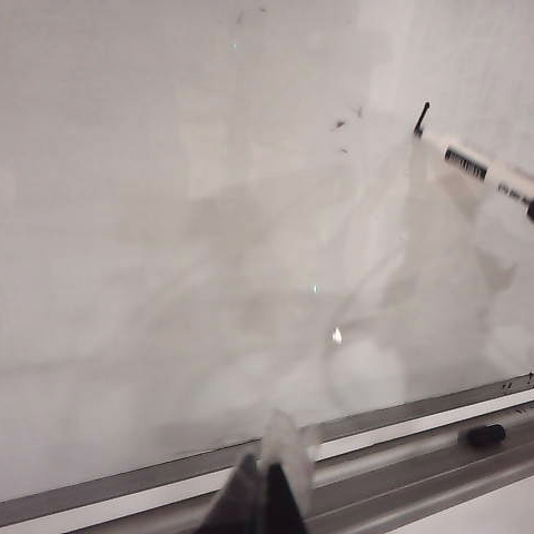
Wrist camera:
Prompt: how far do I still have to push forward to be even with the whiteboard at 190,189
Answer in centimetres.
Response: ~20 centimetres

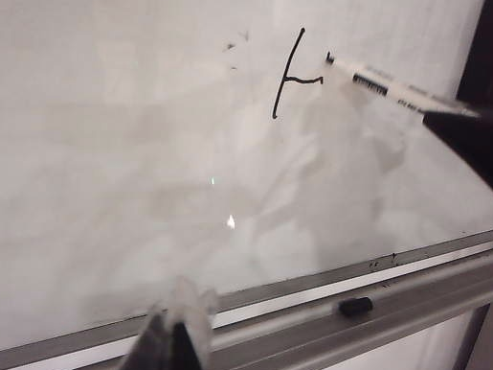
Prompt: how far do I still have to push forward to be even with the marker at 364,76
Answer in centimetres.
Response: ~26 centimetres

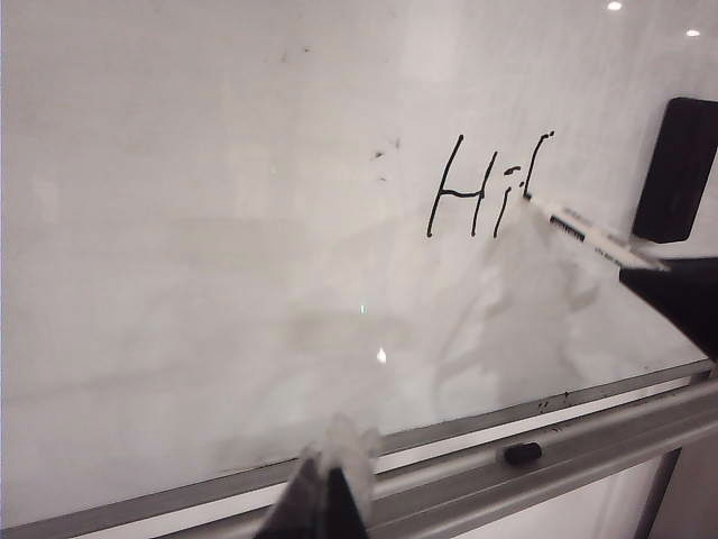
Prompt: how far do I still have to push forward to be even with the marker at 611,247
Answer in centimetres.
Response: ~26 centimetres

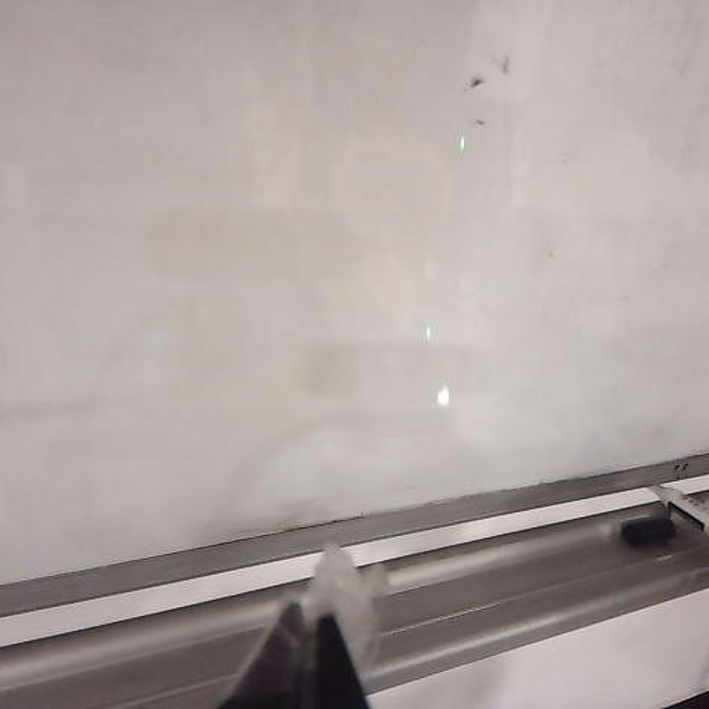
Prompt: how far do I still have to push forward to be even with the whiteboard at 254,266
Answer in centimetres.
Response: ~20 centimetres

